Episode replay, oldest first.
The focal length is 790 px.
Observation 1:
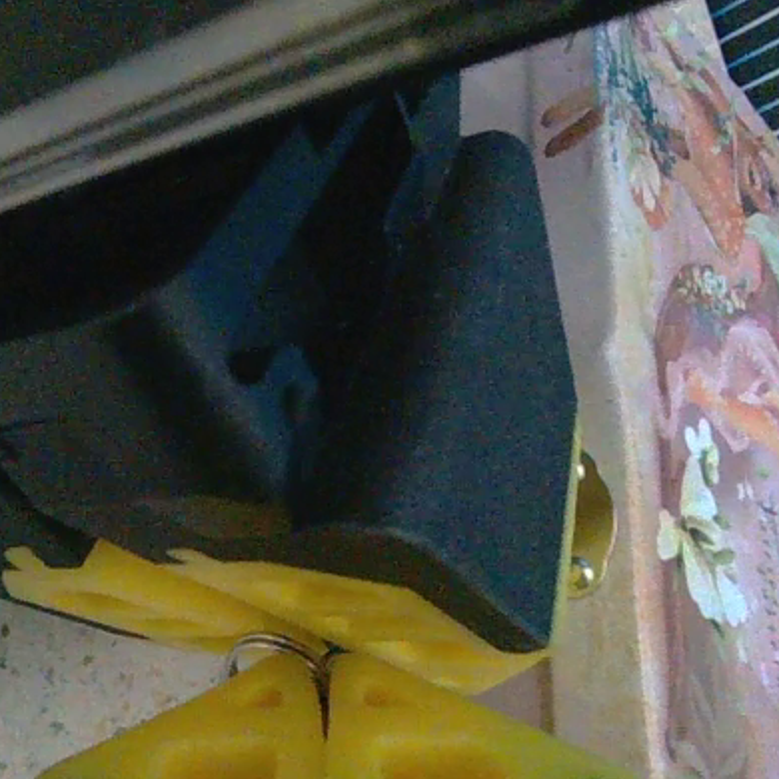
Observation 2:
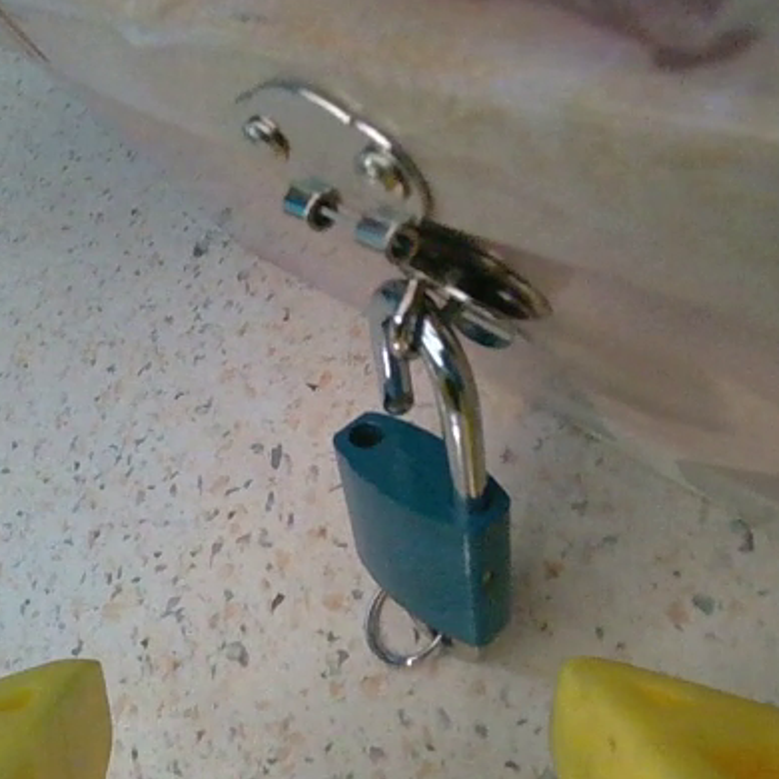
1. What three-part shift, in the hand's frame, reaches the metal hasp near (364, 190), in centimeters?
0.3 centimeters to the right, 5.7 centimeters up, 1.2 centimeters forward
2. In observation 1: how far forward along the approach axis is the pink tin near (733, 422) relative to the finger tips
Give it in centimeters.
6.5 centimeters
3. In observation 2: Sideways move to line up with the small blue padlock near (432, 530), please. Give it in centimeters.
1.3 centimeters to the right
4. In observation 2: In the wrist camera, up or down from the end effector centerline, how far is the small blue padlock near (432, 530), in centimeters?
1.6 centimeters up
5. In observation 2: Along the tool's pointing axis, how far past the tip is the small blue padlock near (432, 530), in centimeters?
1.2 centimeters
